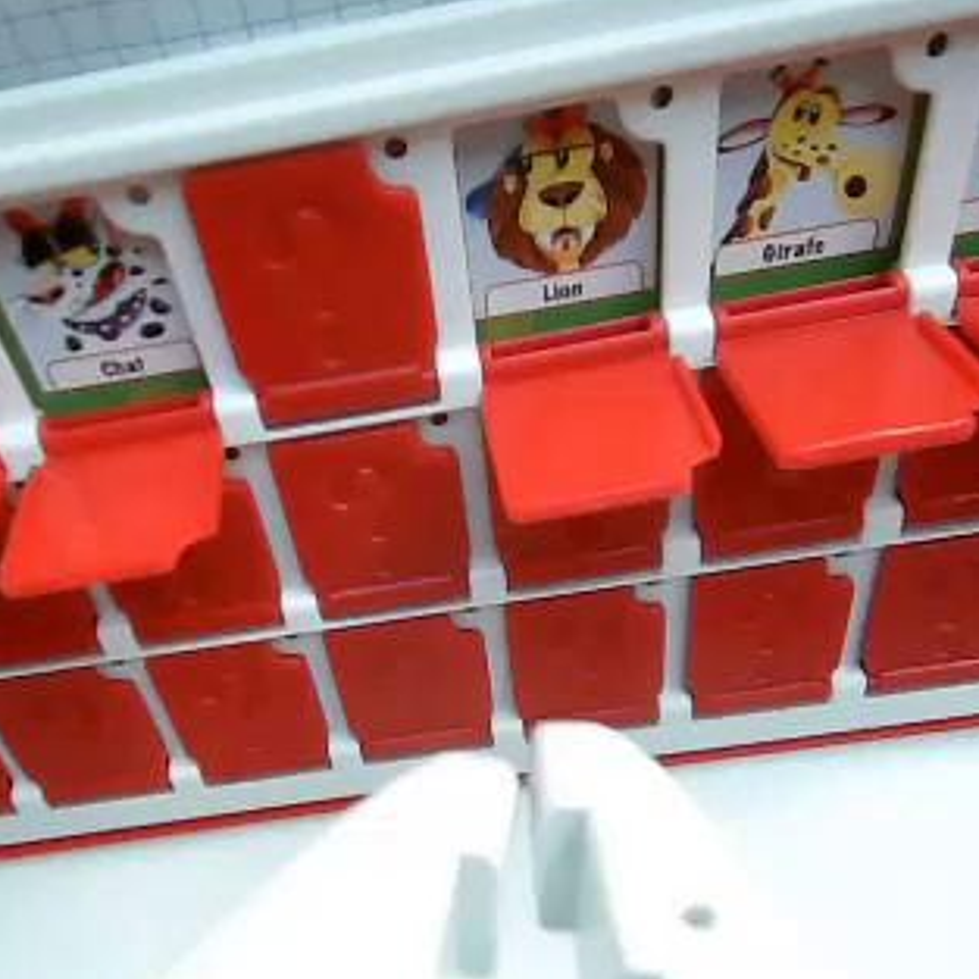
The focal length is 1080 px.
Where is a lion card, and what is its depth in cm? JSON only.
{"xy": [561, 192], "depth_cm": 13.4}
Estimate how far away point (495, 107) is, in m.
0.12
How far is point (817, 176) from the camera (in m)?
0.14
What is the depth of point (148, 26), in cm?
11.5
